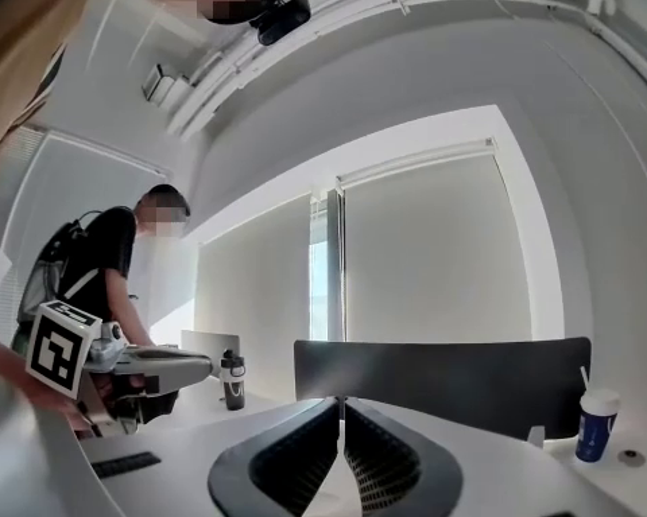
Depth to the spot at 418,181, please.
Answer:
795 millimetres.
Depth to the spot at 363,249, please.
Answer:
859 millimetres.
Depth to the spot at 256,287, please.
Answer:
1110 millimetres.
Depth to the spot at 504,357, please.
Answer:
298 millimetres.
Depth to the spot at 303,167, please.
Answer:
936 millimetres.
Depth to the spot at 461,286, please.
Answer:
607 millimetres.
